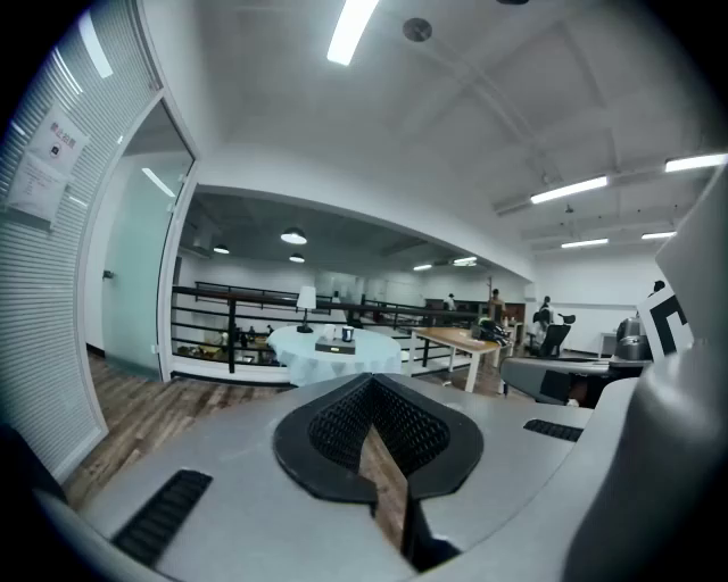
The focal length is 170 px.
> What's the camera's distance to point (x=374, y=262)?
702.6 cm
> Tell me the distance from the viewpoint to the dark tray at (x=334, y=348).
95.2 cm
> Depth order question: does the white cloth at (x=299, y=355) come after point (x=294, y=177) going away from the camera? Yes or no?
No
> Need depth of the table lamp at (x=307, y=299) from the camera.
132.3 cm
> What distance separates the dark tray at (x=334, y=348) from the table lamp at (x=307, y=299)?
54.0 cm
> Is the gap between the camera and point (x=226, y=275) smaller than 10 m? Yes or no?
Yes
